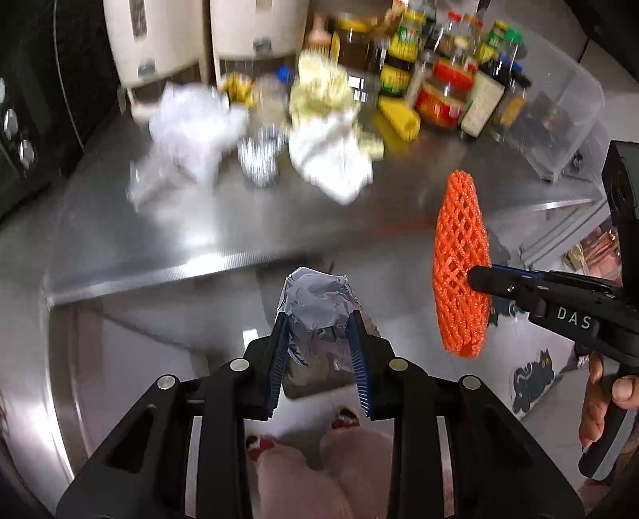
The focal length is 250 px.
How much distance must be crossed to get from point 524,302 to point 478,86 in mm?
378

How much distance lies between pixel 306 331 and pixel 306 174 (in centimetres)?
17.4

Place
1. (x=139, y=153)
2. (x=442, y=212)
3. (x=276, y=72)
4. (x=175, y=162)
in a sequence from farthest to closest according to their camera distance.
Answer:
(x=276, y=72), (x=139, y=153), (x=175, y=162), (x=442, y=212)

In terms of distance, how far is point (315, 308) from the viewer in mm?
116

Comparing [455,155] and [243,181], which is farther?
[455,155]

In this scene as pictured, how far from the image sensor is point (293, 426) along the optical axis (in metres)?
0.760

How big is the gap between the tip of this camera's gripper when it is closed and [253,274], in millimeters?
102

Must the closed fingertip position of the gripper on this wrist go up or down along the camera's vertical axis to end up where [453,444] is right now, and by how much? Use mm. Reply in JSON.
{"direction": "down", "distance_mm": 21}

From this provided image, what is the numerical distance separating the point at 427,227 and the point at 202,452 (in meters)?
0.253

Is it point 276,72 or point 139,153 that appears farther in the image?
point 276,72

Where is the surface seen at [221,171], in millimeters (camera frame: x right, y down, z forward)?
(-105, -92, 237)

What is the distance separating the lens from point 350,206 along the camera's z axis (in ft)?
0.768

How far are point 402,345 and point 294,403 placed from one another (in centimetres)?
50.6

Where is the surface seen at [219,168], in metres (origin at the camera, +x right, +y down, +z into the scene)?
(-0.108, -0.096, 0.239)

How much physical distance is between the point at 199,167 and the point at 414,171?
24.6cm

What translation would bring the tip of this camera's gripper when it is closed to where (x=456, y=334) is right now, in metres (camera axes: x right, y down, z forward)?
(0.105, 0.025, 0.030)

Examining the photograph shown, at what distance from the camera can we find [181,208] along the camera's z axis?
209mm

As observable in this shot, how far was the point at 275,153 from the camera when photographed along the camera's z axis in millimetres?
218

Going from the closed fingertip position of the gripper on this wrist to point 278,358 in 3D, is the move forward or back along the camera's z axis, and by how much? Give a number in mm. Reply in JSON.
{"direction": "back", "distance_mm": 45}

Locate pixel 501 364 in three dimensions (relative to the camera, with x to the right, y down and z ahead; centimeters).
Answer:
(99.0, 58.4, 97.2)

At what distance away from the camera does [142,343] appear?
34.6 cm

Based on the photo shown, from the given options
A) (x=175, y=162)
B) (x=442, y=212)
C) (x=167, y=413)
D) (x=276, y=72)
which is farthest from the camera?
(x=276, y=72)

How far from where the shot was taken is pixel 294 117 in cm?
25.7

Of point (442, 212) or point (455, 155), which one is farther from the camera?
point (455, 155)

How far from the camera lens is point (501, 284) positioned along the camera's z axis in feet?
0.393

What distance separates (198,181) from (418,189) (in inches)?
9.38

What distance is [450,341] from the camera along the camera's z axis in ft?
0.545
